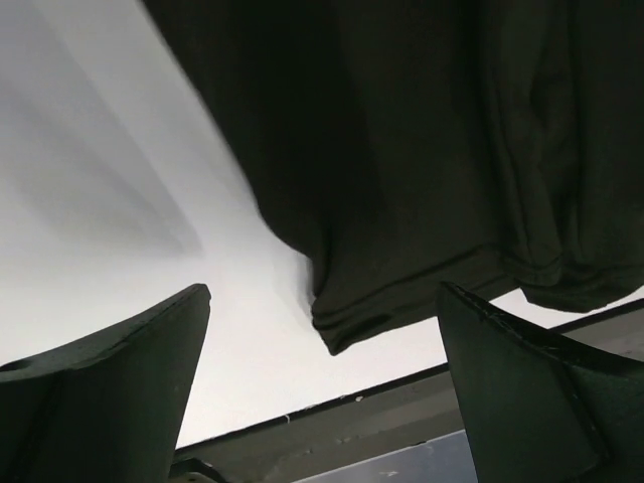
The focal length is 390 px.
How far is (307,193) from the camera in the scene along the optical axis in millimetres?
147

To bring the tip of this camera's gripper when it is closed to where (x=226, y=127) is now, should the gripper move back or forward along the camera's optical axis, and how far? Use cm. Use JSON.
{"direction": "back", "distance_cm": 2.1}

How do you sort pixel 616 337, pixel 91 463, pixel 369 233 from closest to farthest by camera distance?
pixel 91 463
pixel 369 233
pixel 616 337

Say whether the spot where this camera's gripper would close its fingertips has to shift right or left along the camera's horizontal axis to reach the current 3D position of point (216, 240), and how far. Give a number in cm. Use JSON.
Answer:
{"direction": "left", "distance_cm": 4.4}

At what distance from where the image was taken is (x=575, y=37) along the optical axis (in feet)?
0.408

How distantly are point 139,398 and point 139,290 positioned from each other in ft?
0.291

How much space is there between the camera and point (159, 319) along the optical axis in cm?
10.5

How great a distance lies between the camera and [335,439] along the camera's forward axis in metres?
0.317

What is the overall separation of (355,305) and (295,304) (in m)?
0.033

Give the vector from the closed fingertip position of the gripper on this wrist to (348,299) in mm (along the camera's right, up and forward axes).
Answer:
(12, -10, 32)

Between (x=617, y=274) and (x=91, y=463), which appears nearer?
(x=91, y=463)

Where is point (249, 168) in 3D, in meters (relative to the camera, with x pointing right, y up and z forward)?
(-0.028, 0.025, 0.139)

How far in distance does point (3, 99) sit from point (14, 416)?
3.84 inches

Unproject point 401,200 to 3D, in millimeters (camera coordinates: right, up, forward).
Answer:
(30, 15, 156)

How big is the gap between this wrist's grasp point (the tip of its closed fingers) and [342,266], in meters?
0.020

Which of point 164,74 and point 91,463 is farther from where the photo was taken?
point 164,74

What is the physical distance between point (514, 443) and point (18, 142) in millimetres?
161

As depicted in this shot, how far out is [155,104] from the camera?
12.0 centimetres

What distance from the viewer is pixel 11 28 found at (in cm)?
10.1

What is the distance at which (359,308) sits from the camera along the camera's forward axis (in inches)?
7.41

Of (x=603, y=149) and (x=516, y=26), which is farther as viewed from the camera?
(x=603, y=149)

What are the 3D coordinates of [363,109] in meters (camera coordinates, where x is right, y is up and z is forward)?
(0.012, 0.043, 0.131)

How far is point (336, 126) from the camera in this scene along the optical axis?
13.3 cm

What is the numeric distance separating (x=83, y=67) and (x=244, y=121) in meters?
0.047

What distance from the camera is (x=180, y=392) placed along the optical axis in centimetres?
12.0

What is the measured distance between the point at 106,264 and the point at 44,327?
53mm

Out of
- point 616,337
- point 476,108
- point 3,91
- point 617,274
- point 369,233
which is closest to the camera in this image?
point 3,91
